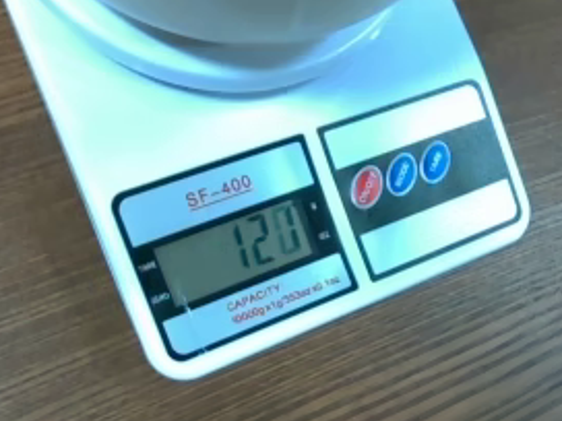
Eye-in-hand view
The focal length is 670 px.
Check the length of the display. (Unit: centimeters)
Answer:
4.9 cm.
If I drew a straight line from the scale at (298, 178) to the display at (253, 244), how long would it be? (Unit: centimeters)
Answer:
2.7 cm.
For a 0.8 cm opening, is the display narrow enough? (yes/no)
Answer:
No.
